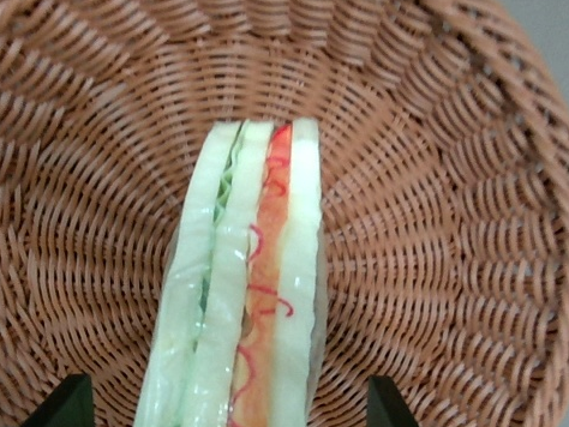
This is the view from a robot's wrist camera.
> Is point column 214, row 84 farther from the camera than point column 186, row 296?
yep
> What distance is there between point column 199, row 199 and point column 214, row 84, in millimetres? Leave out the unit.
70
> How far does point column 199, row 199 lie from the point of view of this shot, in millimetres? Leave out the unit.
171
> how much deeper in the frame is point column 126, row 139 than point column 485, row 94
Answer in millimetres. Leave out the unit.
30
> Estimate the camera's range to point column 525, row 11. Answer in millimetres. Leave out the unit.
230
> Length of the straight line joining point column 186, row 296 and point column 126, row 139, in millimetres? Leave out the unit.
103
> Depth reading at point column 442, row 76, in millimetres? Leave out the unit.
195
